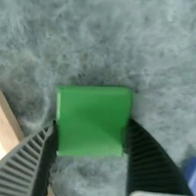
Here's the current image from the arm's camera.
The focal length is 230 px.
Checking: how far is the green square at (93, 120) from my camera right now (centimeters)? 11.4 centimetres
Looking at this photo, what's the depth of the spot at pixel (54, 43) (centimeters)? 11.2 centimetres
depth of the spot at pixel (6, 182)
Answer in centimeters. 8.1 centimetres
Measure the spot at pixel (49, 51) to the green square at (93, 120), straight line. Answer in centimeters. 4.0 centimetres
Give the depth of the spot at pixel (140, 82) relative to the camera. Answer in centimeters. 11.8 centimetres
What depth does the camera see the spot at pixel (88, 36) at (centimeters)? 11.1 centimetres
Check whether the distance from the camera to the spot at pixel (49, 51) is below 19 centimetres. (Y/N) Y
How far does the spot at pixel (54, 43) sit from the spot at pixel (88, 36) (centimeters)? 1.7 centimetres
